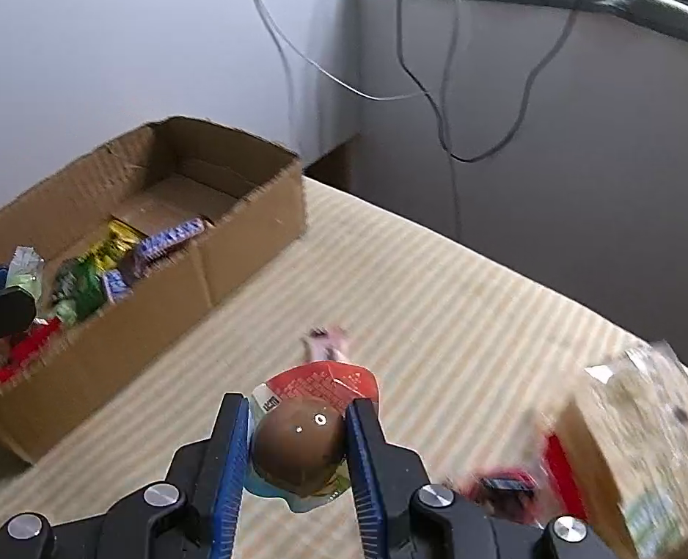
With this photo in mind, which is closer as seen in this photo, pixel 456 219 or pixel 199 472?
pixel 199 472

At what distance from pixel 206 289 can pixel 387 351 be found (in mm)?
113

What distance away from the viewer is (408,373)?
0.246 meters

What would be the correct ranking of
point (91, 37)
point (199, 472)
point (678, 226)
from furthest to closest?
1. point (678, 226)
2. point (91, 37)
3. point (199, 472)

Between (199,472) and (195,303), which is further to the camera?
(195,303)

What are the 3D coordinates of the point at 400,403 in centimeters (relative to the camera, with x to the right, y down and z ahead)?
(3.1, 6.5, 23.3)

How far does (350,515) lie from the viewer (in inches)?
7.51

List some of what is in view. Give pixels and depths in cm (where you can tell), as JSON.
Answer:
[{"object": "red-and-white foil-backed pack", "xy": [301, 438], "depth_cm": 11.1}, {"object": "green packet", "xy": [77, 280], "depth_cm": 28.0}, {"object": "red dark-printed packet", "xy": [502, 486], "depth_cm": 16.9}, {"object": "red wrapper", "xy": [29, 346], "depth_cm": 22.6}, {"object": "green label", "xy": [653, 524]}]

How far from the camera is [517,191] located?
60.9 cm

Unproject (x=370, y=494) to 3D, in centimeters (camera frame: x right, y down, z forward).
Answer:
(0.6, 4.0, 7.8)

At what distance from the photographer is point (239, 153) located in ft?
1.102

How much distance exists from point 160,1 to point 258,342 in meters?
0.339

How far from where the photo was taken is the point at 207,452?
9.0cm

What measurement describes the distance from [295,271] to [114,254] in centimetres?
13.8

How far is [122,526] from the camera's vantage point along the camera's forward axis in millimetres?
63

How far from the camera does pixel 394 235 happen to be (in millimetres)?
329

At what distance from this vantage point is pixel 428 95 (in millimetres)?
596

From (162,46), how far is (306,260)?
271 mm
